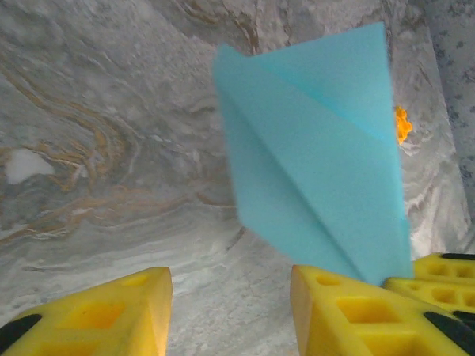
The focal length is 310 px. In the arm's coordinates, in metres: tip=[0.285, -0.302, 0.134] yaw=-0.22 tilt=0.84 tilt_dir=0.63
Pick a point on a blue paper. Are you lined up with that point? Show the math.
Blue paper: at (306, 107)
Going straight down, the gripper lands at: (115, 247)
Offset right in the image ≈ 0.062 m
Offset up in the image ≈ 0.073 m
Image right, in the arm's axes = (cos(yaw), sin(yaw)) = (cos(-0.22), sin(-0.22)) = (0.976, -0.218)
Image up, in the arm's axes = (-sin(yaw), cos(yaw)) = (0.218, 0.976)
Move = offset right * image right + offset up * image up = 0.062 * (0.976, -0.218) + 0.073 * (0.218, 0.976) = (0.076, 0.058) m
Target = tip + move = (0.285, -0.302) + (0.076, 0.058) = (0.361, -0.244) m
Distance to move = sqrt(0.076^2 + 0.058^2) = 0.096 m
Lined up (within 0.02 m)? 0.096 >= 0.02, so no
